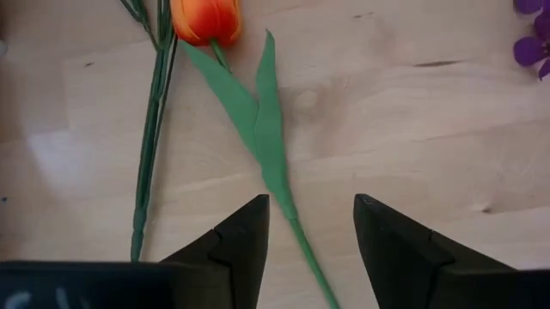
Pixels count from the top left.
Q1. Which is the far one, the orange tulip at (204, 20) or pixel (120, 233)?
A1. Pixel (120, 233) is further.

Q2. Of pixel (406, 273) and pixel (229, 136), which sits deeper in the scene?
A2. Pixel (229, 136), it's more distant.

Q3. How far is pixel (140, 36) from me, looking through this camera? I need it in inches. No need to be exact.
A3. 7in, roughly.

Q4. distance camera pixel (473, 113)
I need it in inches. No need to be exact.
A4. It's about 6in away.

Q5. Where along the depth axis is pixel (261, 66), counting from the camera? I need it in inches. No need to be exact.
A5. Depth: 6in.

Q6. Camera-to-pixel (156, 103) range? I need it in inches. No need to be exact.
A6. I'd estimate 7in.

Q7. Q: distance between the orange tulip at (204, 20) and pixel (120, 233)? I need it in inches. No need to be exact.
A7. About 5in.

